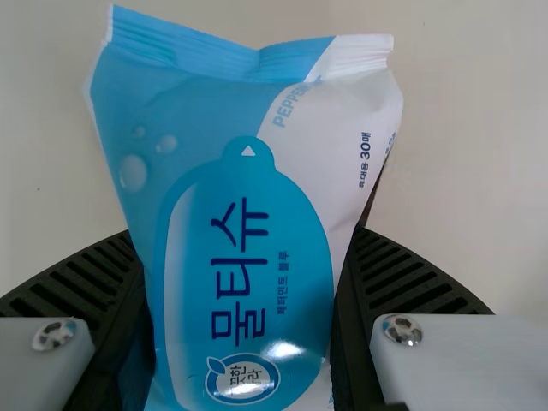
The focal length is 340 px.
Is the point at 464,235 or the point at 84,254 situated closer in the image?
the point at 84,254

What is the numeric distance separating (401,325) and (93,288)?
0.07m

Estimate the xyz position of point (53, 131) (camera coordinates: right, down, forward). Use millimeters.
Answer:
(-102, -32, 153)

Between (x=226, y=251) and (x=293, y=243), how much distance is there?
17 millimetres

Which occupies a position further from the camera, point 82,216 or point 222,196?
point 82,216

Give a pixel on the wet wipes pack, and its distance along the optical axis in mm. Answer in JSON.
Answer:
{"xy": [244, 197], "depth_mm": 81}

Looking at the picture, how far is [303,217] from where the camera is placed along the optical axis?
8.4cm

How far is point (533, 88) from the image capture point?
0.13m

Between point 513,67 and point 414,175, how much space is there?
0.177ft

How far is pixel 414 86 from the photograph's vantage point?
0.13 metres

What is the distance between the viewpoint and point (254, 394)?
8.9cm

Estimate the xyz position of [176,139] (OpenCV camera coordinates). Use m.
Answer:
(-0.023, -0.014, 0.079)

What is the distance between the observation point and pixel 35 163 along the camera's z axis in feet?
0.52

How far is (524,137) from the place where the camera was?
134mm

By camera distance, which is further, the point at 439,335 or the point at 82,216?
the point at 82,216

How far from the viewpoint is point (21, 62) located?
0.14 meters

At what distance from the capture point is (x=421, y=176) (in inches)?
5.66

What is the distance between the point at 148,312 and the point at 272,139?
2.15 inches
